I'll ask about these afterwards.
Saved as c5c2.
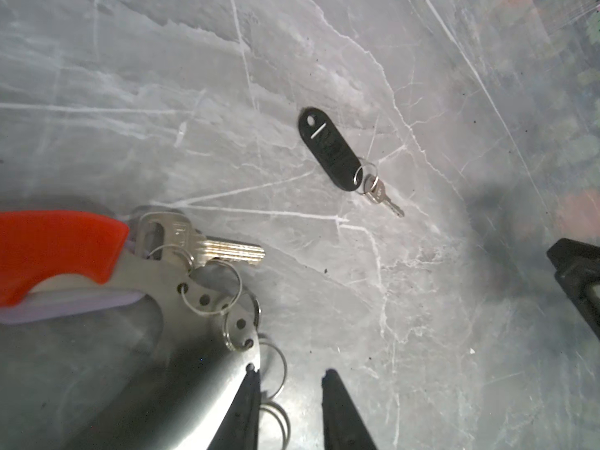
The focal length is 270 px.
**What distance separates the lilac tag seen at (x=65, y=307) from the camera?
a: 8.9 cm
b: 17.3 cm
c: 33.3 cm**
a

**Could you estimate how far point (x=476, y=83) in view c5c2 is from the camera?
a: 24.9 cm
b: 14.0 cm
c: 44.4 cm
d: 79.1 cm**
a

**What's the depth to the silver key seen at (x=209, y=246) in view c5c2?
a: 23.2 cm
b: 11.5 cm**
b

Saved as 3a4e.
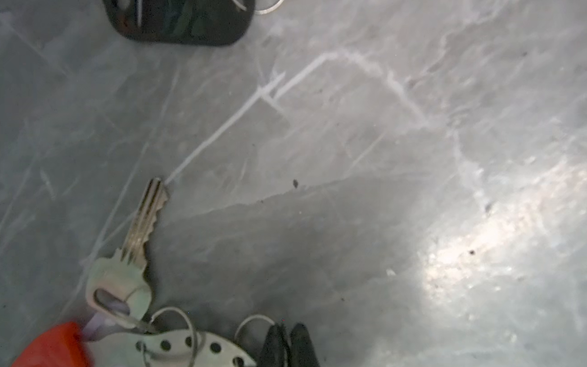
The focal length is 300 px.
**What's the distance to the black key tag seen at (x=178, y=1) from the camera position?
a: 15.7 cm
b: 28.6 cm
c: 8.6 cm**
c

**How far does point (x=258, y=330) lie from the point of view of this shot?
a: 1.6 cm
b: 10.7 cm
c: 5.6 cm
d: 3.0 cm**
b

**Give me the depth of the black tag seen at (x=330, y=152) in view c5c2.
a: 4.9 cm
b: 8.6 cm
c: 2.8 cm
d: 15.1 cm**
d

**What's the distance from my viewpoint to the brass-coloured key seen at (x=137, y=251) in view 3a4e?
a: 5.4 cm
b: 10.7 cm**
b

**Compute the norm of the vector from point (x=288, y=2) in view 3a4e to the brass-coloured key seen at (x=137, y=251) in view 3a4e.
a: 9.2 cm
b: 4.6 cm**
a

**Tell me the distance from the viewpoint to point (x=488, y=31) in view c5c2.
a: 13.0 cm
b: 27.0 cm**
b

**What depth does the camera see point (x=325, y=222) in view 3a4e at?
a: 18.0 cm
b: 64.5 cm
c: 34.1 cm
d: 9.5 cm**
d

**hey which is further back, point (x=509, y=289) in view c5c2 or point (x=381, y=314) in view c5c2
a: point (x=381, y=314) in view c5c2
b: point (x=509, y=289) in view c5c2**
b

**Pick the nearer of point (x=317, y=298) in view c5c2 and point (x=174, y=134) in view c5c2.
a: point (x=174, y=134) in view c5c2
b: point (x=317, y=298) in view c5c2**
a

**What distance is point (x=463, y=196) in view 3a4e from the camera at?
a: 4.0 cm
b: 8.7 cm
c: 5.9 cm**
b

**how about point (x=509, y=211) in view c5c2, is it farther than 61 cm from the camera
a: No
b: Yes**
a

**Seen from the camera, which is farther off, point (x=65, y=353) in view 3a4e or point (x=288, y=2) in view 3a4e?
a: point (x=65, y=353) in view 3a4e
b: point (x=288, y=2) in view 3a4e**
a

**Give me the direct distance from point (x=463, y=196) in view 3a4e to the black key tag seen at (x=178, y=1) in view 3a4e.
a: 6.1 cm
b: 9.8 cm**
b

